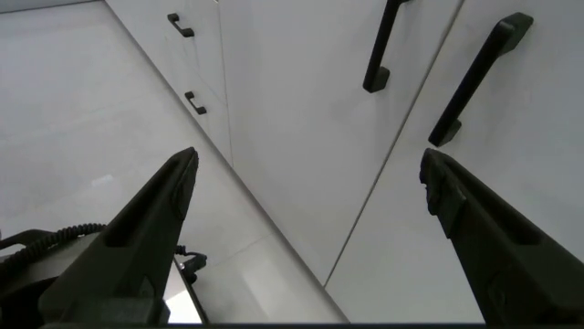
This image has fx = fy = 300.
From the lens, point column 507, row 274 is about 7.2cm away.
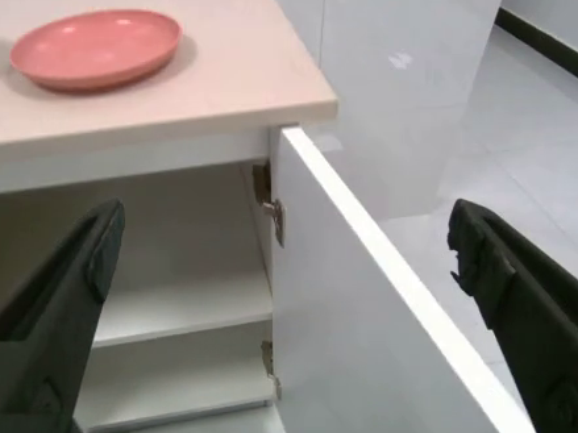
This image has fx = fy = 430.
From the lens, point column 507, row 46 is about 196.0cm away.
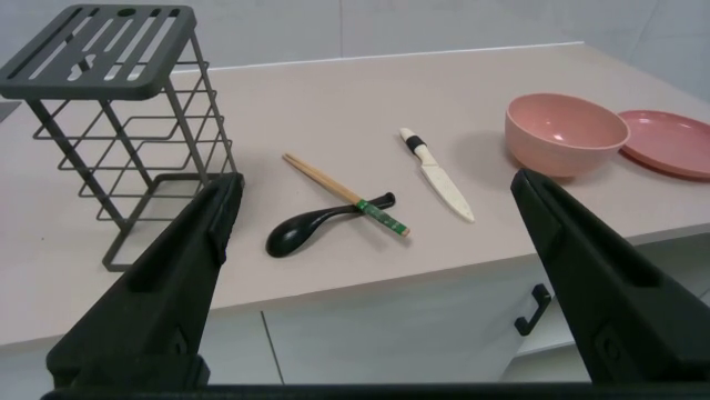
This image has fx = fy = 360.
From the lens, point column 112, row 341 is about 6.7cm away.
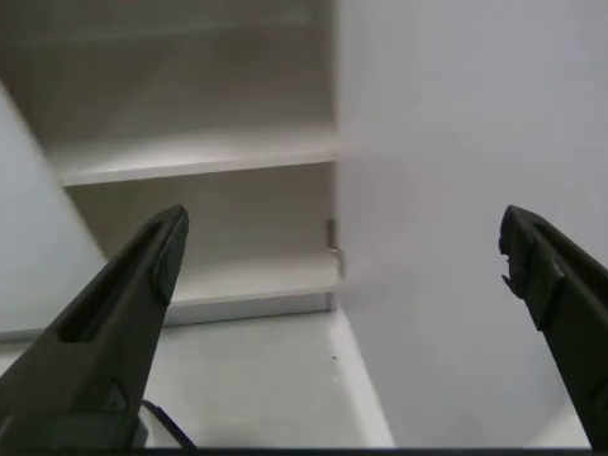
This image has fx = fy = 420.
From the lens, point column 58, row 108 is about 64.2cm away.
